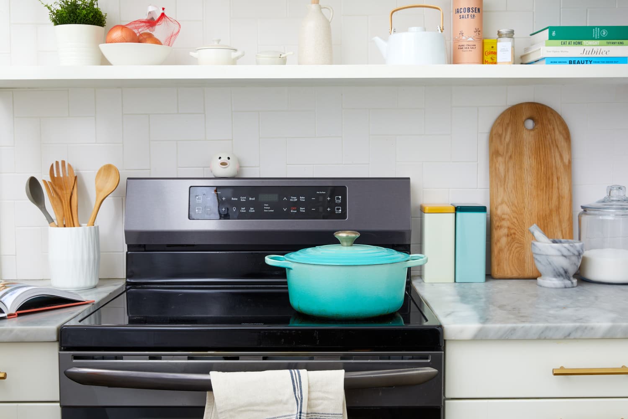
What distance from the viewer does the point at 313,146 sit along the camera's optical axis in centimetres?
181

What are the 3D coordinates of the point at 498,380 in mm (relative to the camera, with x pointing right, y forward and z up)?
(404, 1261, -374)

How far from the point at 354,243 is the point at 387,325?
476mm

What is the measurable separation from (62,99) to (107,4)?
1.06 feet

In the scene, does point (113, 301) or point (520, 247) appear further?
point (520, 247)

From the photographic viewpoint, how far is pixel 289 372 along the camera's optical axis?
1147 mm

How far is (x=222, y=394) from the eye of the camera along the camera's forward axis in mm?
1126

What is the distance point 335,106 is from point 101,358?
1007mm

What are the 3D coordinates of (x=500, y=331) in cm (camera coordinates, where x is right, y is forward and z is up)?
(40, 124, -26)

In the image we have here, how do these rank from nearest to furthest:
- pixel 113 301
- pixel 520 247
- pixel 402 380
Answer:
pixel 402 380 < pixel 113 301 < pixel 520 247

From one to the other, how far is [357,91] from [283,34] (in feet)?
0.95

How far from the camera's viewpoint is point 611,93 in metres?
1.82

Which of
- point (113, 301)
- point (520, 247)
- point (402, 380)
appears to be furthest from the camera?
point (520, 247)

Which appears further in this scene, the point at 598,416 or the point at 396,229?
the point at 396,229

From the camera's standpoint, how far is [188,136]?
5.93 ft

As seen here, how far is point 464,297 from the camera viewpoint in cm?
151

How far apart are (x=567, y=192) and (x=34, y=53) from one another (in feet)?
5.58

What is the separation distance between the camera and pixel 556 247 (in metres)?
1.59

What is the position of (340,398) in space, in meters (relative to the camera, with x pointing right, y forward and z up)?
(0.05, 1.15, -0.38)

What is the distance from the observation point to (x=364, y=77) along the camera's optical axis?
154cm

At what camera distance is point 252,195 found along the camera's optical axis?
170 cm

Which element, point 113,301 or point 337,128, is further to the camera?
point 337,128

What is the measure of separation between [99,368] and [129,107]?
0.89m
